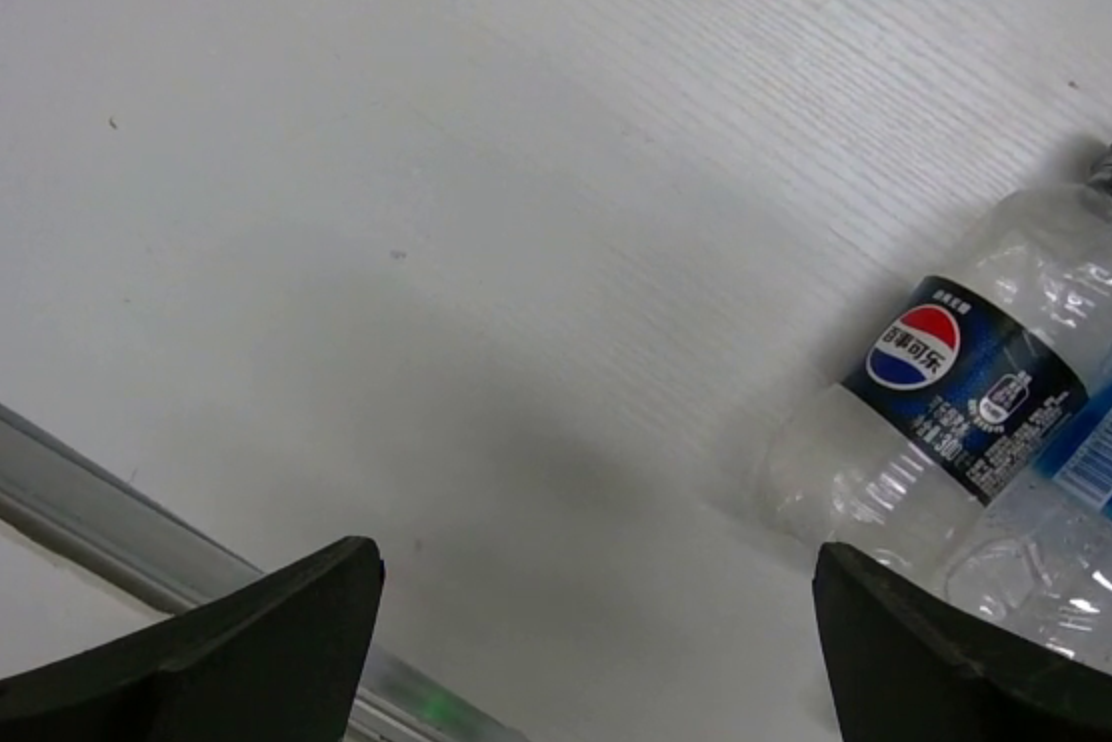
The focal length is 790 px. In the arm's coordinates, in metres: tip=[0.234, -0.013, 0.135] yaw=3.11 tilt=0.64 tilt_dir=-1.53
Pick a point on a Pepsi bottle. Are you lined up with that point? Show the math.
Pepsi bottle: pixel (999, 351)
Going straight down, the gripper lands at: (627, 428)
Gap right in the picture ~ 0.100 m
Gap up in the picture ~ 0.033 m
Picture right, in the arm's axes = (cos(yaw), sin(yaw)) = (cos(3.11), sin(3.11)) = (-1.000, 0.032)
Picture up, in the arm's axes = (-sin(yaw), cos(yaw)) = (-0.032, -1.000)
Move = gap right * picture right + gap up * picture up = 0.100 * (-1.000, 0.032) + 0.033 * (-0.032, -1.000) = (-0.101, -0.030) m
Target = tip + move = (0.234, -0.013) + (-0.101, -0.030) = (0.133, -0.043) m
Length of the move = sqrt((-0.101)**2 + (-0.030)**2) = 0.105 m
Lined up (within 0.02 m)? 0.105 >= 0.02, so no
